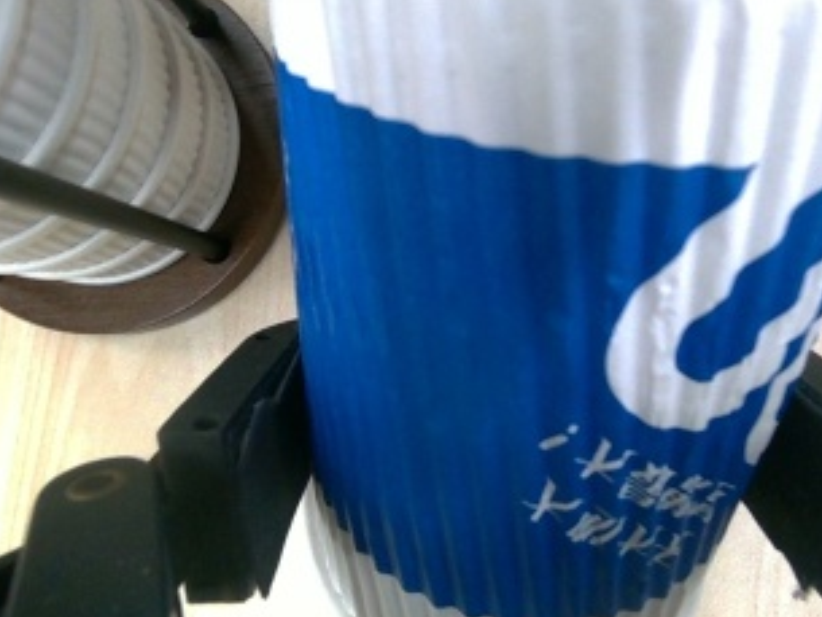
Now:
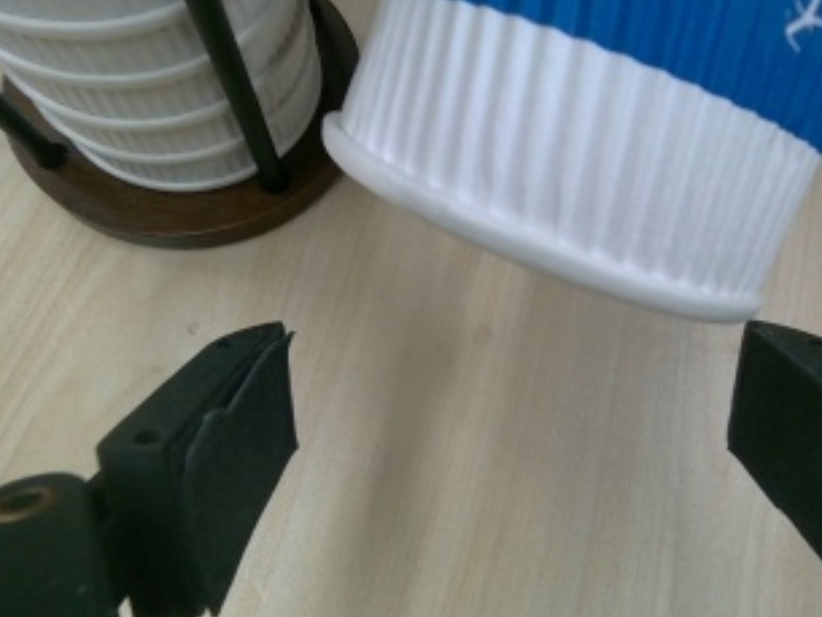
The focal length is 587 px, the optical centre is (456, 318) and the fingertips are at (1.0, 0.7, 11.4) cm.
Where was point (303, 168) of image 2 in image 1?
[239, 226]
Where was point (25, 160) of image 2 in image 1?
out of view
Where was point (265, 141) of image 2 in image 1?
[179, 230]
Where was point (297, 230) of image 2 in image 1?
[254, 286]
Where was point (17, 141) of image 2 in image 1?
out of view
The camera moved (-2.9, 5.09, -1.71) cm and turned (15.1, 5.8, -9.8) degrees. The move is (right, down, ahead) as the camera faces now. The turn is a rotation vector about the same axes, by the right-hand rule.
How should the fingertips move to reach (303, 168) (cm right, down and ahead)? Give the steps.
In image 1: (239, 226)
Lens distortion: small
With the camera's turn undone = (239, 226) rotated by (-15.1, -5.8, 9.8) degrees = (179, 339)
Parallax in y = 339 − 168 = 171 px
Pixels from centre = 339 − 318 = 21 px
Depth = (focal length × move down − pixels from centre × move ahead) / parallax = (587 × 5.09 − 21 × (-1.71)) / 171 = (2987.83 − (-35.91)) / 171 = 3023.74 / 171 = 17.7 cm
Right of the camera = (x − centre x) × depth / focal length = (303 − 456) × 17.7 / 587 = -4.6 cm
Down from the camera = (y − centre y) × depth / focal length = (168 − 318) × 17.7 / 587 = -4.5 cm
From the fingertips = (right, down, depth) − fingertips = (-4.6, -4.5, 17.7) − (1.0, 0.7, 11.4) = (-5.6, -5.2, 6.3) cm
If I closed now, would that point be between the fingertips? no
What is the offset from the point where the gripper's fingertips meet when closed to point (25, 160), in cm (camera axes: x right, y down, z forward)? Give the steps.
In image 1: out of view, so can't triangulate
Depth ≈ 16.8 cm
Right of the camera ≈ -12.5 cm
Down from the camera ≈ -4.6 cm
From the fingertips = (right, down, depth) − fingertips = (-12.5, -4.6, 16.8) − (1.0, 0.7, 11.4) = (-13.5, -5.3, 5.4) cm
If I closed now, would that point be between the fingertips? no
